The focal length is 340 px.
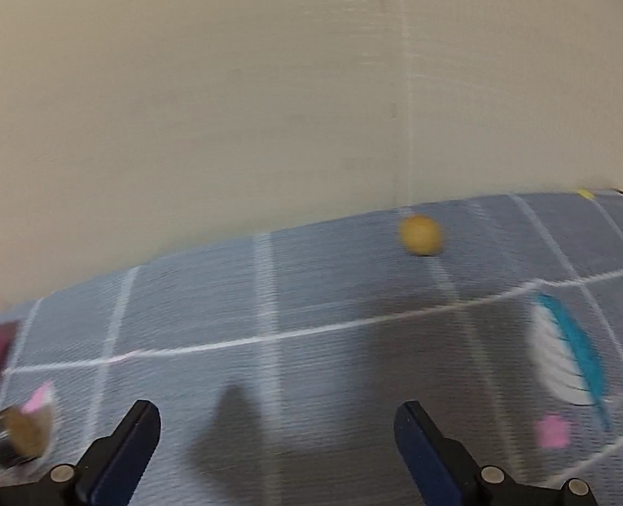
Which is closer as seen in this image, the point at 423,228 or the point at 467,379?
the point at 467,379

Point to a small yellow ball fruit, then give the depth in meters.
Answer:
(419, 236), 0.195 meters

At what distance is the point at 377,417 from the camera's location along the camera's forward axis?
12.9 centimetres

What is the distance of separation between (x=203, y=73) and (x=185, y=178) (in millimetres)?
73

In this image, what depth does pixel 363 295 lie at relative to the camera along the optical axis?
0.606ft

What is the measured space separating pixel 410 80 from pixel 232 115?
11.7cm

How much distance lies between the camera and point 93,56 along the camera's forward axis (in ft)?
0.486

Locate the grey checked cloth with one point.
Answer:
(334,367)

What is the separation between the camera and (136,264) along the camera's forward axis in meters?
0.241

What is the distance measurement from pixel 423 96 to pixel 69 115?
9.10 inches

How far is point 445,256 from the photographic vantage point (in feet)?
0.664

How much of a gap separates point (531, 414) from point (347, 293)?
0.118 metres

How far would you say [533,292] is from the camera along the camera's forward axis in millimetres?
171

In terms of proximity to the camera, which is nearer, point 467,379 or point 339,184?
point 467,379

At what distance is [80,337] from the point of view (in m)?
0.183

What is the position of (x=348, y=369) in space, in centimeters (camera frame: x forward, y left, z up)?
(14.9, -1.8, -5.4)

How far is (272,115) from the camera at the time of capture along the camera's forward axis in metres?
0.200

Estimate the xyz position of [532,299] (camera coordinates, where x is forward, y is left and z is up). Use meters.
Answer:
(0.167, -0.131, -0.021)

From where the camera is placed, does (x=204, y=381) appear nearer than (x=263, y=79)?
Yes
